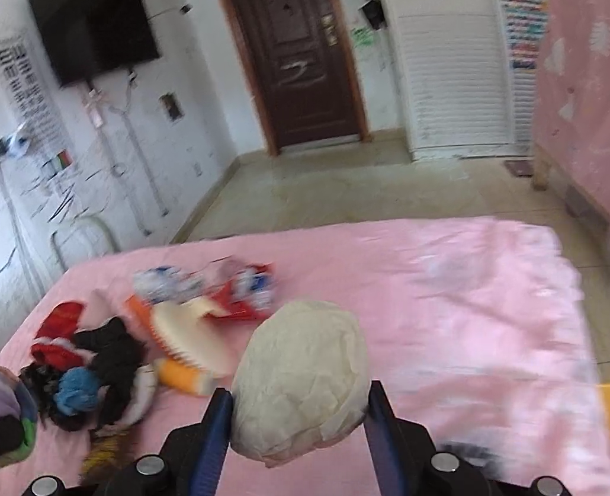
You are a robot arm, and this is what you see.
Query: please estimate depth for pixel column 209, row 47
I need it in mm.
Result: That's 2642 millimetres.
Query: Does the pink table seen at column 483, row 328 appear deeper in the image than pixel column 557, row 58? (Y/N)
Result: N
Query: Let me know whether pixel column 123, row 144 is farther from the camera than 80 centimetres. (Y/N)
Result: Y
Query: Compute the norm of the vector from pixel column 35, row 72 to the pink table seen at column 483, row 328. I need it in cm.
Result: Around 170.6 centimetres.
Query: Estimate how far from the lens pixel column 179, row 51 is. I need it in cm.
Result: It's about 229.7 centimetres away.
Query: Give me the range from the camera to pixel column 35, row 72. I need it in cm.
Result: Roughly 107.5 centimetres from the viewpoint.
